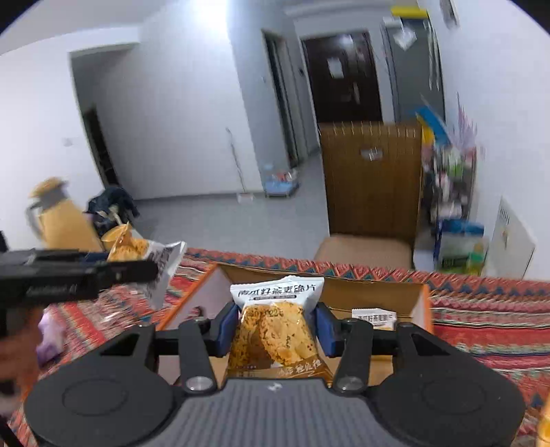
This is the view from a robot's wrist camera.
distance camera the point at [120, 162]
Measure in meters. 3.524 m.
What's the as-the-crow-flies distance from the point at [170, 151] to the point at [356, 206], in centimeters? 288.2 cm.
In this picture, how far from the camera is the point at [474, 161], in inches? 48.2 in.
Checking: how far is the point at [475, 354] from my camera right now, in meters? 0.246 m.
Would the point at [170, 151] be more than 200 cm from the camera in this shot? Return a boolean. True
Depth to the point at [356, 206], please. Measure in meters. 0.961 m.
